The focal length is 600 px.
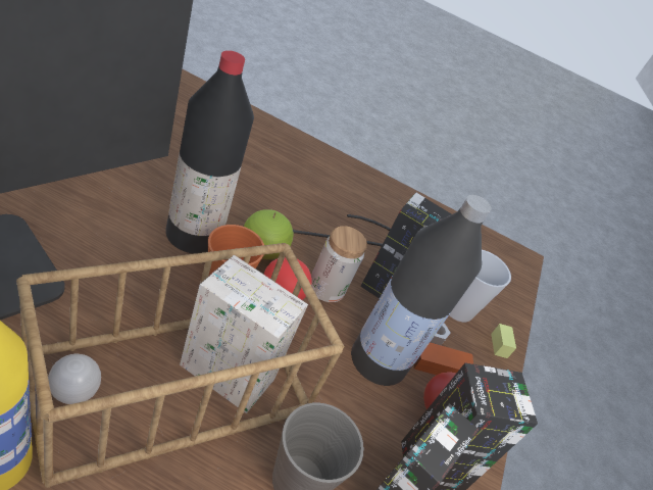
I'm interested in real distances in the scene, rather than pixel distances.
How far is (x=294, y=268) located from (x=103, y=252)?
11.93 inches

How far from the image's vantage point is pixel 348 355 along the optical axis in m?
0.869

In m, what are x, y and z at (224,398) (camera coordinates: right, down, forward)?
(-0.129, 0.195, 0.759)

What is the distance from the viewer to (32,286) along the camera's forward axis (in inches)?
30.51

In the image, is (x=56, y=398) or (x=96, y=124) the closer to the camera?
(x=56, y=398)

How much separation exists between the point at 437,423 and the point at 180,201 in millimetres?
472

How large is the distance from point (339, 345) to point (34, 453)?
350 mm

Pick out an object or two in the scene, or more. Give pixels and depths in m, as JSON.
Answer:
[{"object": "box", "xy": [488, 411], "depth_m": 0.632}, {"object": "ball", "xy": [74, 379], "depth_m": 0.659}, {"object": "jar", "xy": [338, 263], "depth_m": 0.866}, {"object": "block", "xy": [503, 341], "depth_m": 0.948}]

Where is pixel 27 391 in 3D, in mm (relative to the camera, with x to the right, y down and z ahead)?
(-271, 132, 539)

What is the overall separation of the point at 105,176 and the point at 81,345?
34.1 centimetres

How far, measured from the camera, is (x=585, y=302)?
2.598 metres

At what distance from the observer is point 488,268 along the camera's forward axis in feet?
3.228

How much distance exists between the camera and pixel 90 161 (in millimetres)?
765

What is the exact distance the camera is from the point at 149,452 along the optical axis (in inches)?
26.19

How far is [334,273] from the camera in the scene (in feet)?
2.886

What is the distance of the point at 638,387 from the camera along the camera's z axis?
7.619 feet
